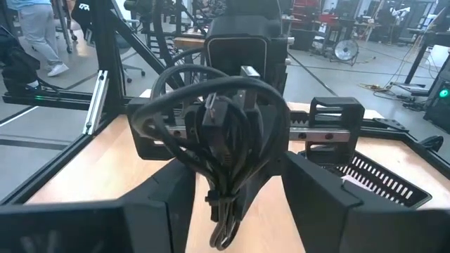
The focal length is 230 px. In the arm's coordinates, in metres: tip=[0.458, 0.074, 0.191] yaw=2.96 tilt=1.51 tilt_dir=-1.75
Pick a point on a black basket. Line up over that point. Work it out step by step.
Black basket: at (387, 183)
Going straight down, the gripper lands at: (246, 165)
Gap right in the picture ≈ 0.258 m
Gap up in the picture ≈ 0.199 m (as if seen from straight overhead; perspective puts the point's pixel below the landing spot)
Picture right, in the arm's axes = (cos(yaw), sin(yaw)) = (cos(2.96), sin(2.96)) = (-0.984, 0.181)
Picture up, in the arm's axes = (-sin(yaw), cos(yaw)) = (-0.181, -0.984)
Move = gap right · picture right + gap up · picture up = 0.258 · (-0.984, 0.181) + 0.199 · (-0.181, -0.984) = (-0.290, -0.149) m
New position = tip + move = (0.458, 0.074) + (-0.290, -0.149) = (0.168, -0.075) m
Distance to move = √((-0.290)² + (-0.149)²) = 0.326 m
Lined up to begin with (within 0.02 m)? 0.326 ≥ 0.02, so no
